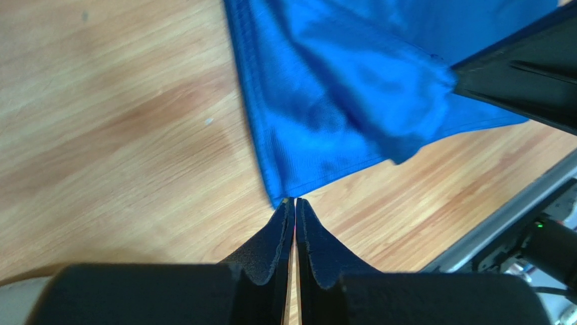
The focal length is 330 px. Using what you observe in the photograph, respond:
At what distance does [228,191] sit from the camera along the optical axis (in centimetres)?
18.7

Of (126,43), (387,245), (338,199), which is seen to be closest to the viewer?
(126,43)

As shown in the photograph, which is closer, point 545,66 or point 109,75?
point 109,75

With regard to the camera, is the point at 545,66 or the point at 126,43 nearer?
the point at 126,43

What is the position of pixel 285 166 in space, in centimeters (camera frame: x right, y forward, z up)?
(-0.2, 19.6, -0.2)

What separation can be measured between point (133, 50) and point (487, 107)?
0.267 metres

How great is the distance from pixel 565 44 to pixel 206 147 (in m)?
0.183

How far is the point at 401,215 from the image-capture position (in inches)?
10.95

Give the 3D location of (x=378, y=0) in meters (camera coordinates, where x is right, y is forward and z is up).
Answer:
(0.051, 0.182, 0.091)

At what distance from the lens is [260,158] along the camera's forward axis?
0.185 metres

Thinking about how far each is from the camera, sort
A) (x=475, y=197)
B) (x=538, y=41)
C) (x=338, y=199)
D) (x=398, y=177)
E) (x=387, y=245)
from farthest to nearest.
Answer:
(x=475, y=197), (x=387, y=245), (x=398, y=177), (x=338, y=199), (x=538, y=41)

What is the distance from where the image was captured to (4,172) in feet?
0.441

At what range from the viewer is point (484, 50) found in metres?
0.179

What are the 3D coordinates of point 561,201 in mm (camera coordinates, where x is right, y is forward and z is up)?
(363, 419, -52)

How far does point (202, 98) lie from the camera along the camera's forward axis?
159 mm

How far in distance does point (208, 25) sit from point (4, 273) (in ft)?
0.479

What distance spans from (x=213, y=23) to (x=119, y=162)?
0.078 metres

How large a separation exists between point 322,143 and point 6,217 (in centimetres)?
15.8

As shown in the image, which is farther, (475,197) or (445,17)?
(475,197)

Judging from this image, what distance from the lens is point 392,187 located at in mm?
256

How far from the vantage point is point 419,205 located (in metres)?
0.285

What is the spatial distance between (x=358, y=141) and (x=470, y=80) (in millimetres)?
73

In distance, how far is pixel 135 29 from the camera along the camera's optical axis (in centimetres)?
13.5
